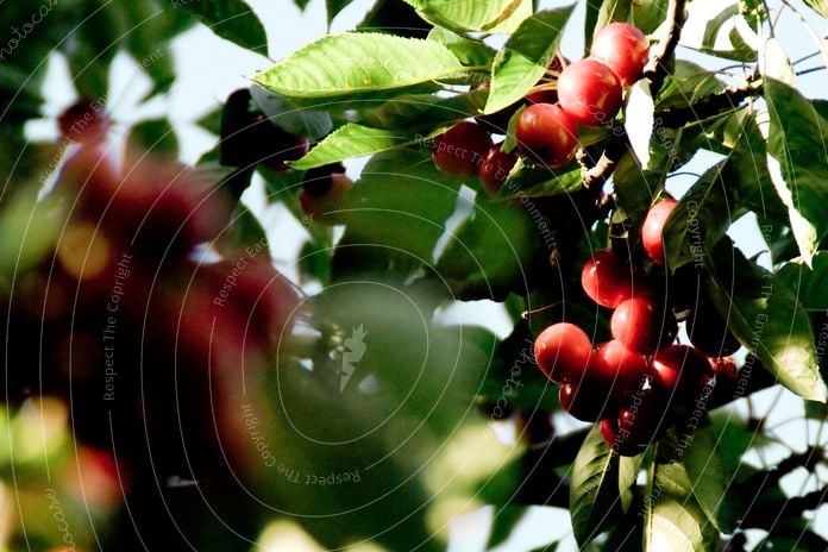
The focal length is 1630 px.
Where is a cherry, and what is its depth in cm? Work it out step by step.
Location: (612, 280)
Opposite edges: (583, 269), (651, 293)
Size in pixels = √((651 − 583)² + (293 − 269)²) = 72 px
Real size ≈ 2.1 cm
Depth = focal length × real size ÷ size in pixels = 1630 × 2.1 ÷ 72 = 47.5 cm
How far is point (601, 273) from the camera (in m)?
0.478
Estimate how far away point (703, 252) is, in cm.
45.5
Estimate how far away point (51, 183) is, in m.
0.588
